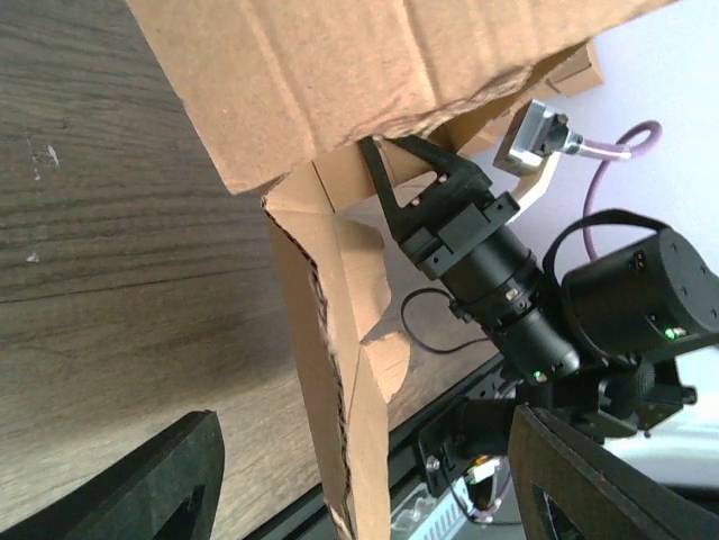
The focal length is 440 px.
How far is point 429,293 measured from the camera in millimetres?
538

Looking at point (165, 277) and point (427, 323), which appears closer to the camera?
point (165, 277)

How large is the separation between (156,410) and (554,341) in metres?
0.249

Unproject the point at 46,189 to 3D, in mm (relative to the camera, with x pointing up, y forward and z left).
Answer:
(48, 247, 180)

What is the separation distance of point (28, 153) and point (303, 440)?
264 mm

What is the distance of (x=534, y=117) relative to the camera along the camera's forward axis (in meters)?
0.265

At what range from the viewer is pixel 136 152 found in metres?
0.293

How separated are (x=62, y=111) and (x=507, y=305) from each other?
29.6 cm

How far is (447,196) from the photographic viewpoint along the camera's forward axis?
0.265m

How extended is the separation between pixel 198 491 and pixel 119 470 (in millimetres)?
22

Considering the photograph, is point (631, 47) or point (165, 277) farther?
point (631, 47)

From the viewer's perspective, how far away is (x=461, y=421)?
19.29 inches

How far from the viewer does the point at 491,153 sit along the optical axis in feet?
2.415

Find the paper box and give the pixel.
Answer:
[337,68]

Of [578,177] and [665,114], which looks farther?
[578,177]

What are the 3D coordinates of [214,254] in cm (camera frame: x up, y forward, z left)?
(1.4, 32.1, 11.0)

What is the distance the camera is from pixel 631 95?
0.610m

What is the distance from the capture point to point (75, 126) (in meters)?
0.267
